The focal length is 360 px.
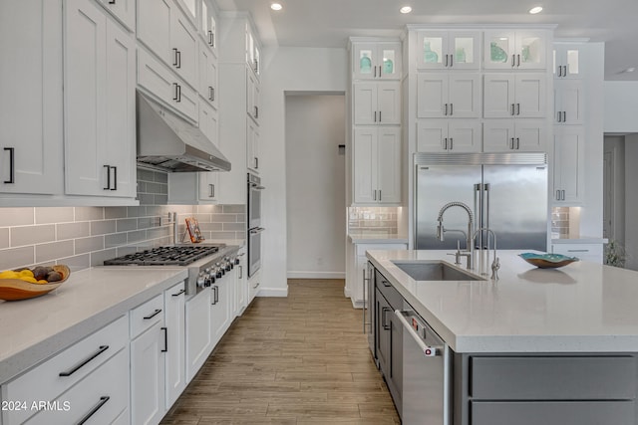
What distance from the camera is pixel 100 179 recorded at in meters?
1.73

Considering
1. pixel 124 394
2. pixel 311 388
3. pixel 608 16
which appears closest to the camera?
pixel 124 394

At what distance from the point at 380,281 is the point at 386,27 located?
3.25 metres

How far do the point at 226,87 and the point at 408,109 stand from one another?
209 cm

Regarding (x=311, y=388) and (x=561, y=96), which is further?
(x=561, y=96)

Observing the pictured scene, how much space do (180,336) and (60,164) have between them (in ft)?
3.86

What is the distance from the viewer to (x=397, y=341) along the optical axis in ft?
6.63

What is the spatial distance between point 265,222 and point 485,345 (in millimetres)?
4084

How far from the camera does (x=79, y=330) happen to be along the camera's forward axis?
117cm

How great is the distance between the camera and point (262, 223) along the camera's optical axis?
4.91m

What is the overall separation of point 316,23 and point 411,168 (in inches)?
79.8

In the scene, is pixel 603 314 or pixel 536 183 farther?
pixel 536 183

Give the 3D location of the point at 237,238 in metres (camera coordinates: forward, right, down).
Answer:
(3.88, -0.88, 0.28)

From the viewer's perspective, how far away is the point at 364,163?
4531mm

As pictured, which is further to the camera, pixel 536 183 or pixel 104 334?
pixel 536 183

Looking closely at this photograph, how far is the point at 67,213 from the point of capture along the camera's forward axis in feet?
6.50

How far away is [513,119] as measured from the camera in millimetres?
4219

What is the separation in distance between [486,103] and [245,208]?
10.0ft

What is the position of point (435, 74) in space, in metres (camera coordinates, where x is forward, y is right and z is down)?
(4.20, 1.36, -1.62)

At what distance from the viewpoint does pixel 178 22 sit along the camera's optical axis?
2.63 metres

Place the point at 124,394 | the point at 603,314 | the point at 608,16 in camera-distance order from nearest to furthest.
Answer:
the point at 603,314 → the point at 124,394 → the point at 608,16

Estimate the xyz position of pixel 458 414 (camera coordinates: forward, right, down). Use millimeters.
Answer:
(1101, 427, 621)

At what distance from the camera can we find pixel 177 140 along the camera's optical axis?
83.2 inches
